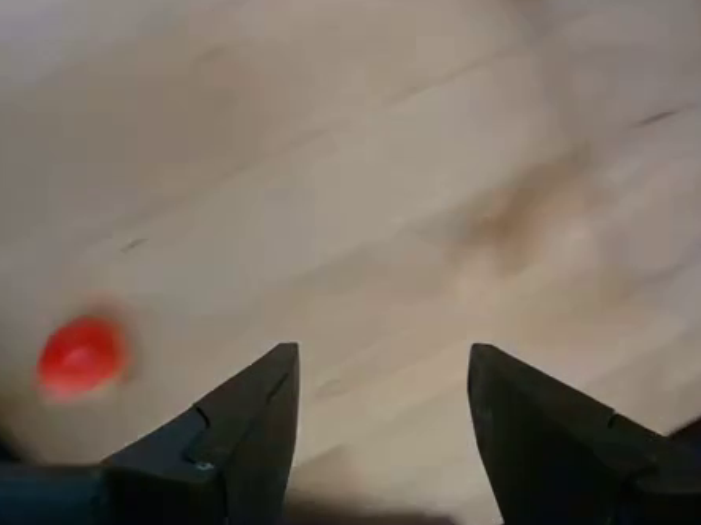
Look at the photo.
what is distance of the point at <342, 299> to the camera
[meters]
0.199 meters

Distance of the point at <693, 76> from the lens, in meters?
0.209 meters

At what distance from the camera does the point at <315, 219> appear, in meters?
0.180 meters

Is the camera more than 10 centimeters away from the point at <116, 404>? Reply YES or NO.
YES

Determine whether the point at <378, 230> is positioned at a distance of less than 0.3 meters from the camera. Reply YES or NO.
YES

